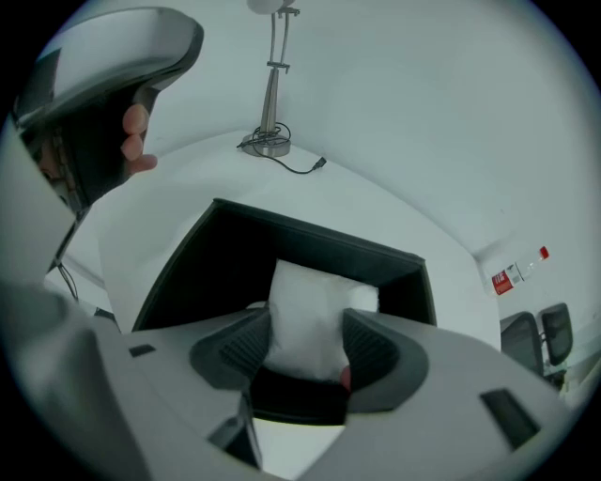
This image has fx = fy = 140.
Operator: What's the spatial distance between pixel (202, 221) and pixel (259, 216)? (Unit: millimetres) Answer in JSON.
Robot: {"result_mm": 47}
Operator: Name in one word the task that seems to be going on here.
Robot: Grasping
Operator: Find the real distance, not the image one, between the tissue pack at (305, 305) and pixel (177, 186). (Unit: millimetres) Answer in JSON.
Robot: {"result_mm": 357}
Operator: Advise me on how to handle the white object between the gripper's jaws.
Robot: Hold it with a gentle, even grip, since it looks soft and could be crushed.
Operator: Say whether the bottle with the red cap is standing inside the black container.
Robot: No, the bottle is off to the right, outside the black container.
